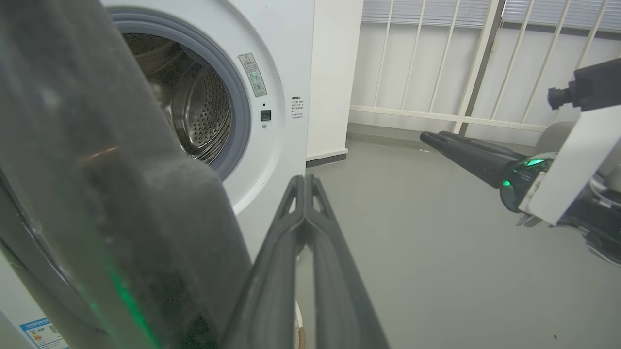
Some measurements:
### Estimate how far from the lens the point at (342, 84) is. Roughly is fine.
1.3 metres

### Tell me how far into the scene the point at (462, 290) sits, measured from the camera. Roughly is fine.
0.7 metres

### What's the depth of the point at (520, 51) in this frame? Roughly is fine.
1.7 metres

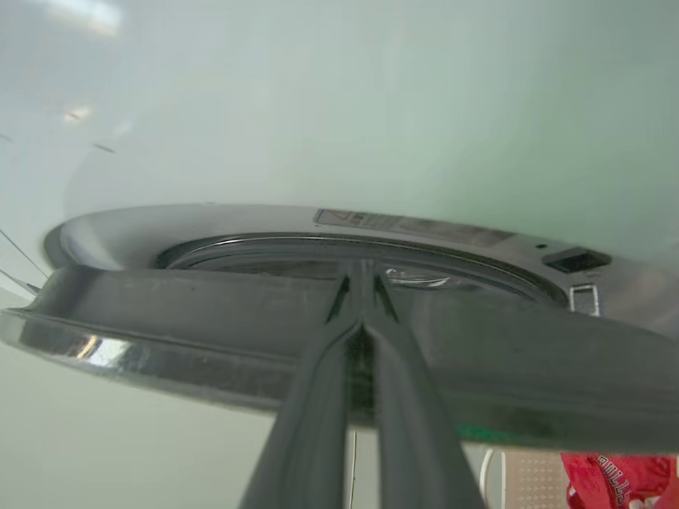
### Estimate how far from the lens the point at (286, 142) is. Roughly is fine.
0.1 metres

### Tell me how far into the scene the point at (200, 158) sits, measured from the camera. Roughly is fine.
0.1 metres

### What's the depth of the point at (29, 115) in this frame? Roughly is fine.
0.1 metres

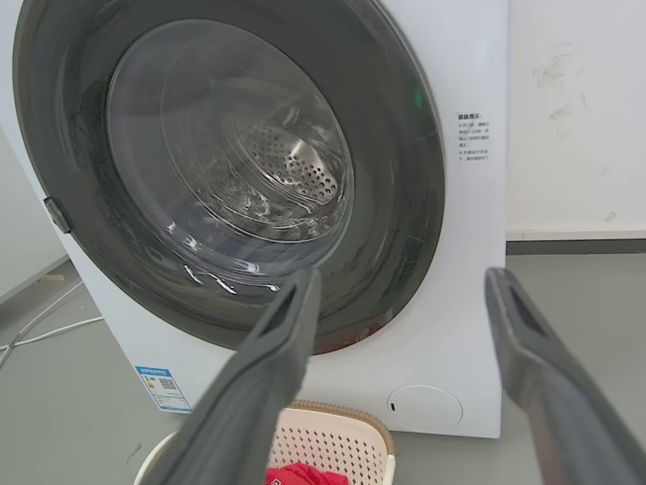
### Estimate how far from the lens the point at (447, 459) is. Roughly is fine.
0.6 metres

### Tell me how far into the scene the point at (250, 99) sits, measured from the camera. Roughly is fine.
0.5 metres

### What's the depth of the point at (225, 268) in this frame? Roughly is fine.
0.6 metres

